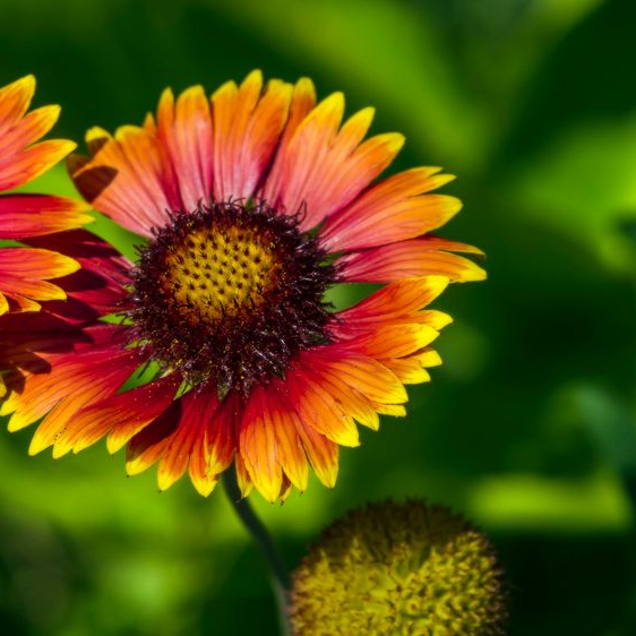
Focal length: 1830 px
Input: Set the gripper width for the yellow pollen center near (220, 272): how wide is it?
Output: Approximately 0.016 metres
Input: Width of the gaillardia flower near (239, 292) please.
Output: Approximately 0.069 metres
Input: How wide does the hand have to open to take the spiky disc floret near (230, 294)?
Output: Approximately 0.029 metres
Input: Report the depth value at the red petal near (0, 145).
Output: Approximately 0.262 metres
